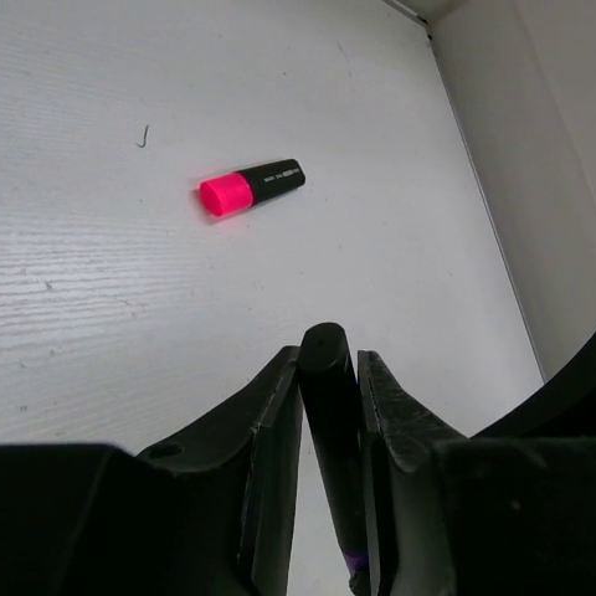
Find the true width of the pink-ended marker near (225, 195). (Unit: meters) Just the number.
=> 0.026
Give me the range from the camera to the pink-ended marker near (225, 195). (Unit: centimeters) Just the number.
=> 32.7
